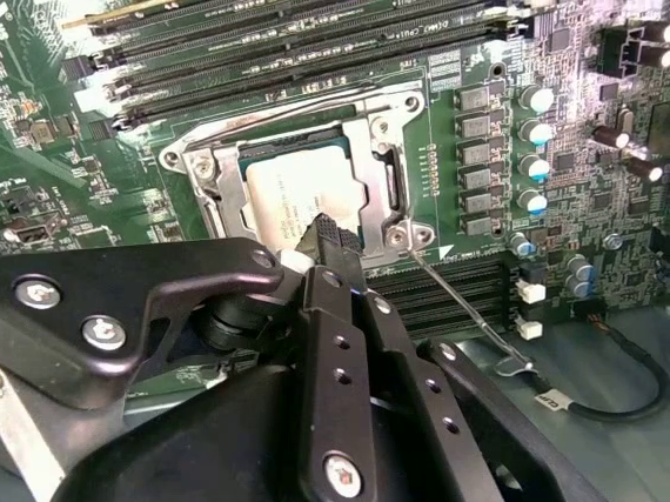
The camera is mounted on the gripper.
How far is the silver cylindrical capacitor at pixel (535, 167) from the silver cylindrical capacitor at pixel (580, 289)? approx 66 mm
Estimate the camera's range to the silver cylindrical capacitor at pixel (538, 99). 165 mm, roughly.
